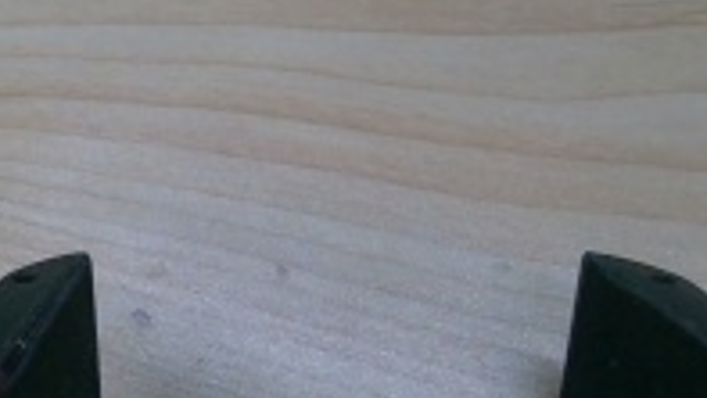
Question: What's the distance to the point at [443, 102] from the camera position?
Answer: Approximately 5.5 in

Question: What's the distance to the point at [84, 363] from the camera position?
Answer: Approximately 3.3 in

Question: What's the distance to the point at [637, 252] from the camera position?
Answer: Approximately 4.8 in

